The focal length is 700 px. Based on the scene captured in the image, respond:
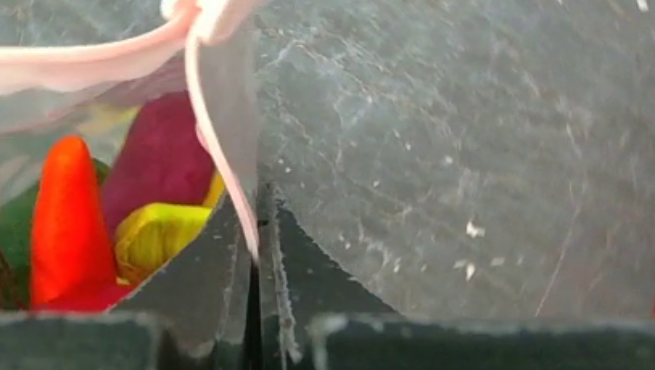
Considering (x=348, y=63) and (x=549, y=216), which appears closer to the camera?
(x=549, y=216)

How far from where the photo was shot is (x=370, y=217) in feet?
1.420

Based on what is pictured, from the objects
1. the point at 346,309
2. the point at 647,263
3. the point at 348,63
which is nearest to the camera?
the point at 346,309

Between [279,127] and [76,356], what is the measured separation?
423 mm

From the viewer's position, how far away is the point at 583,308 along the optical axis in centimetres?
41.5

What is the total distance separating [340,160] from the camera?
0.446 metres

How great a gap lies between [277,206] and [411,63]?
360mm

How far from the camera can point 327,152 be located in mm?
447

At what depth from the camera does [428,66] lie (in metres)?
0.467

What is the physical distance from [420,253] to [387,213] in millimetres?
31

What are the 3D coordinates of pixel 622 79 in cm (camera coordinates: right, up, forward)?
(18.9, 6.9, 46.2)

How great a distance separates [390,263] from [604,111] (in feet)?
0.555

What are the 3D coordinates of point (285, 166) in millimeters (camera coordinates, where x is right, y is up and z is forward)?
(-28, 12, 444)

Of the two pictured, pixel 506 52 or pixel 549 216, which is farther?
pixel 506 52

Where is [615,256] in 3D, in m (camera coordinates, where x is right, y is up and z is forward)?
(0.165, -0.040, 0.425)

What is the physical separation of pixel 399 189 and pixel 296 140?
72 millimetres

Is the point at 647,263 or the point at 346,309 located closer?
the point at 346,309

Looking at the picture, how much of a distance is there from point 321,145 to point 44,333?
0.416 m

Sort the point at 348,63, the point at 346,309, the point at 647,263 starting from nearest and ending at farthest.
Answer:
the point at 346,309, the point at 647,263, the point at 348,63

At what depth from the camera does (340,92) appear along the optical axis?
1.513ft

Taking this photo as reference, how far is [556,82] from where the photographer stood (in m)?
0.462

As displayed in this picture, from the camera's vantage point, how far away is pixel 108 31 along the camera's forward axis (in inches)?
18.85

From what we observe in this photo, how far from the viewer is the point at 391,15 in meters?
0.480
